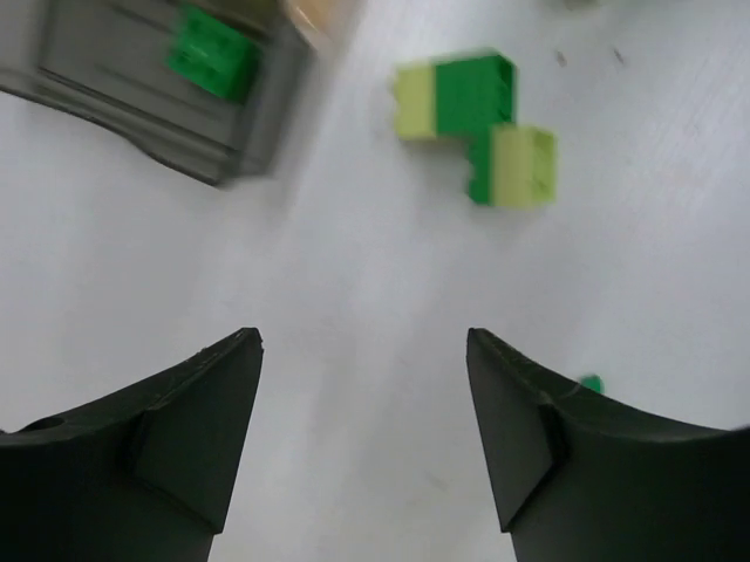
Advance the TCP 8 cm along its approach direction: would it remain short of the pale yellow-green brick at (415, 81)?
Yes

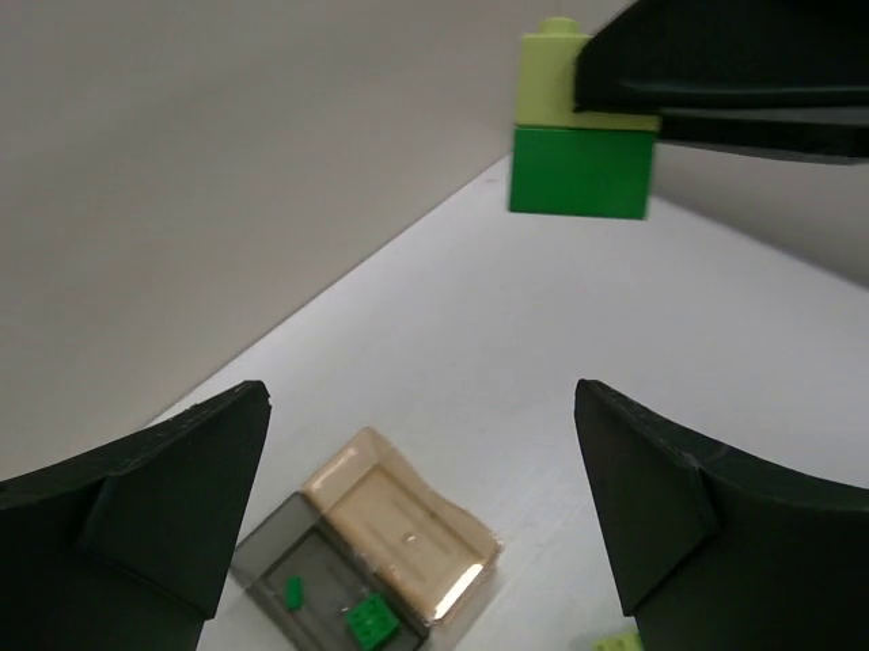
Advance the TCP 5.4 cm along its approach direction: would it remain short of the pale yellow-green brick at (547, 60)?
No

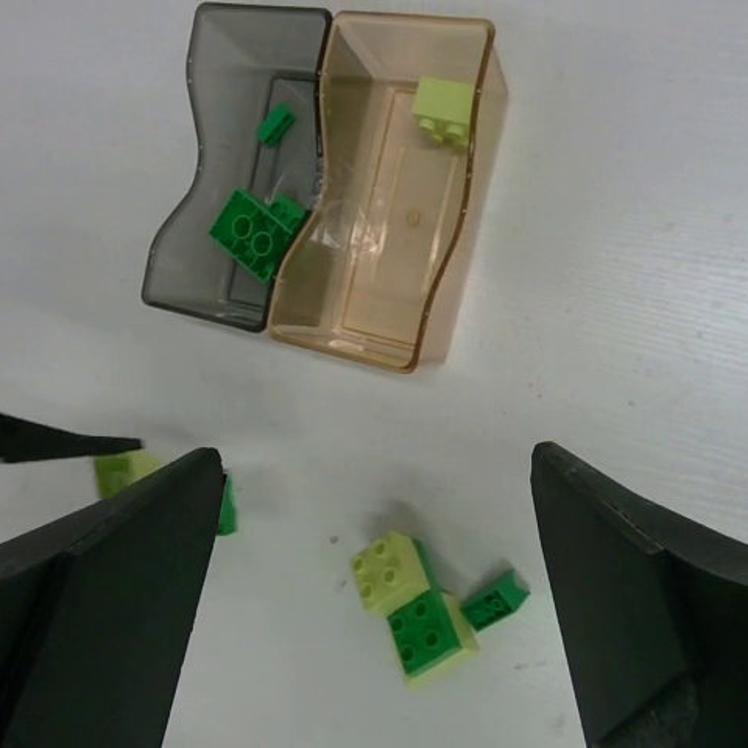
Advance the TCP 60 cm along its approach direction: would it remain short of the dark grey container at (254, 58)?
No

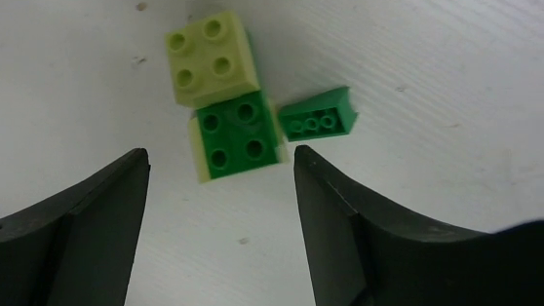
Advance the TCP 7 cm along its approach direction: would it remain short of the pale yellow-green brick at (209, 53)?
No

